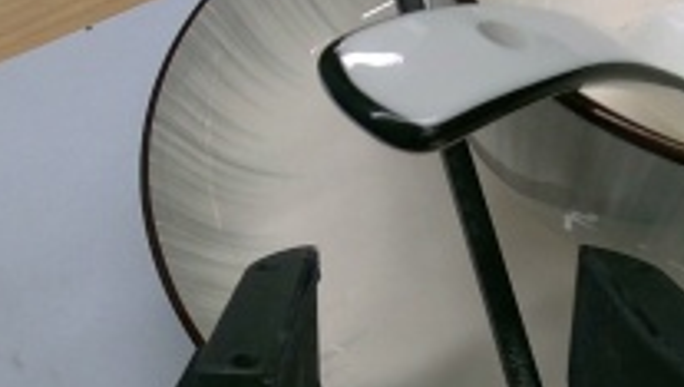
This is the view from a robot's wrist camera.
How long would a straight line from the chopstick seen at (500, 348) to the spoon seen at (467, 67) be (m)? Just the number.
0.04
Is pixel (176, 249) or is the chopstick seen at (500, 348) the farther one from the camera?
pixel (176, 249)
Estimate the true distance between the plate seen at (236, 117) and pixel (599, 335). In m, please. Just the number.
0.11
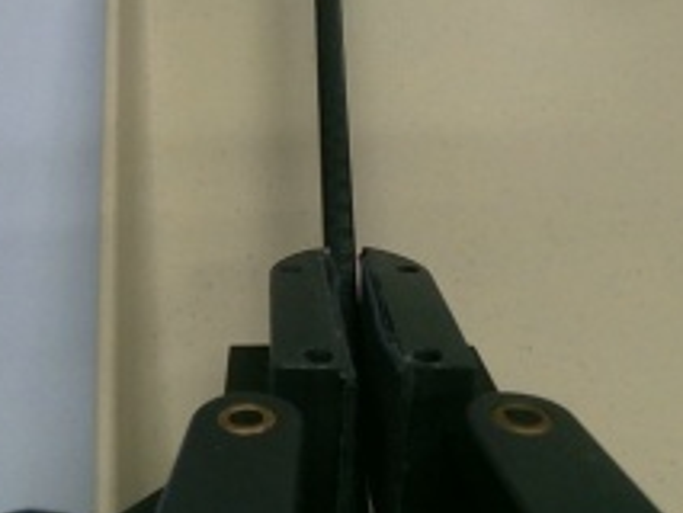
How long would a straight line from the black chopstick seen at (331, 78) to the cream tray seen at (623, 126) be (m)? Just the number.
0.08
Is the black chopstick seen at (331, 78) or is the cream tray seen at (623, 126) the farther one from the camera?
cream tray
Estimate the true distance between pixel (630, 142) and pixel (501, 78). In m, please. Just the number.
0.03
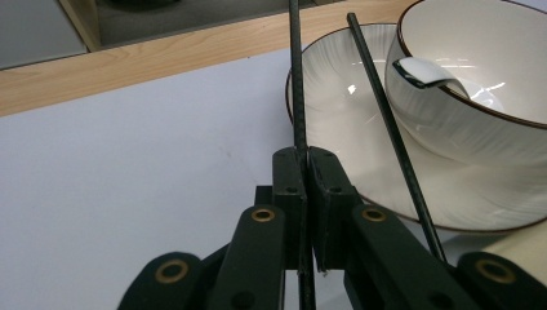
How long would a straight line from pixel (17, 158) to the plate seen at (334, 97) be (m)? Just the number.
0.22
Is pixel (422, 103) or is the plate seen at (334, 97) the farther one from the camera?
plate seen at (334, 97)
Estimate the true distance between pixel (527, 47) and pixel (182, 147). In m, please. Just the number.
0.23
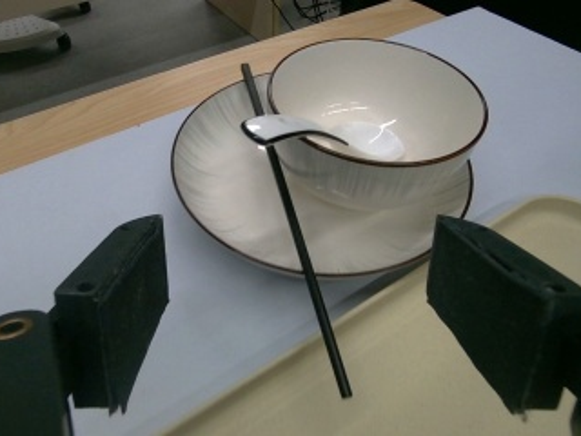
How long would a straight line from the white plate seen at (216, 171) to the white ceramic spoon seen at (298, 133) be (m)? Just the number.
0.10
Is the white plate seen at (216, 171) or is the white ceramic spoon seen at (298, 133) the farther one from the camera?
white plate
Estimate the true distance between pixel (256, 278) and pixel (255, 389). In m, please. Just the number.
0.06
